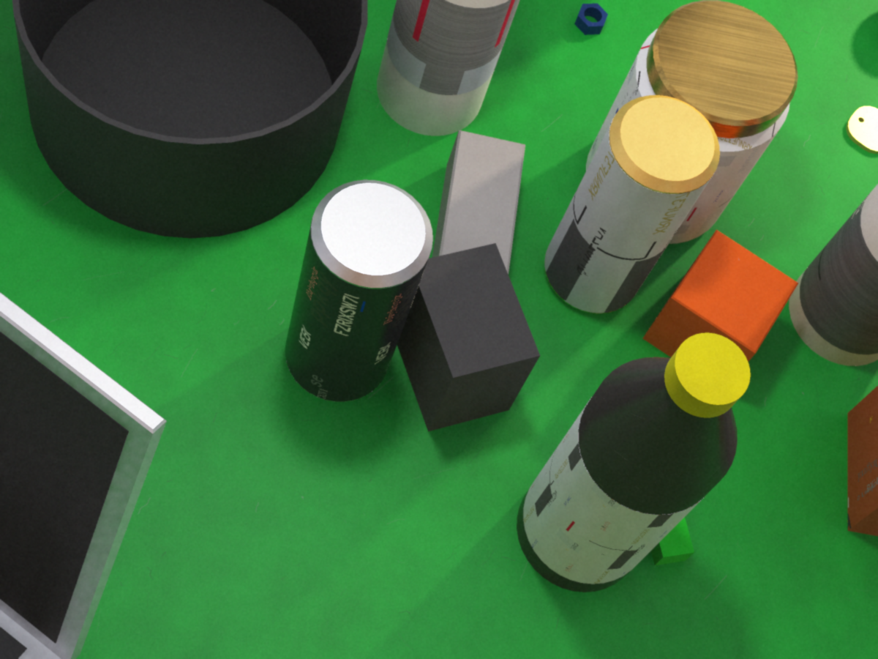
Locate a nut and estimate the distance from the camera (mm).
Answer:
(594, 13), 899 mm

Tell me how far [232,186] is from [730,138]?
0.799ft

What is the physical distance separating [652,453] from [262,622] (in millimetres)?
213

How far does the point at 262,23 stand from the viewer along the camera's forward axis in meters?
0.853

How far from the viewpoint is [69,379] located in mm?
556

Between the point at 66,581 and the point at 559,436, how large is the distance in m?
0.264

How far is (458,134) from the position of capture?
0.807m

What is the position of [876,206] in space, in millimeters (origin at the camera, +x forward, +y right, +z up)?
(743, 211, 59)

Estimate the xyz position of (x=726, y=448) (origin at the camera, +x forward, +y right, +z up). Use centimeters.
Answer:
(62.6, 11.7, -4.8)

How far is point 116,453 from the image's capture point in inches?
22.28

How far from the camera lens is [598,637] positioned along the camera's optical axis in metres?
0.740

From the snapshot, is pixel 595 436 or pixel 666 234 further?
pixel 666 234

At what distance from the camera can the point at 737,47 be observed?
0.756 metres

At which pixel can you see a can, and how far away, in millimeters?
[355, 288], 654 millimeters

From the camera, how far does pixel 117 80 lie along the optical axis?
82.1 cm

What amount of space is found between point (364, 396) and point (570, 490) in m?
0.140

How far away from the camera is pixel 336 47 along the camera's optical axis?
82.4 centimetres

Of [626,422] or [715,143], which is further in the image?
[715,143]

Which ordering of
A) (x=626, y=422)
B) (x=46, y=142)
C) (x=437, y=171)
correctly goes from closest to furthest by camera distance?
(x=626, y=422) → (x=46, y=142) → (x=437, y=171)
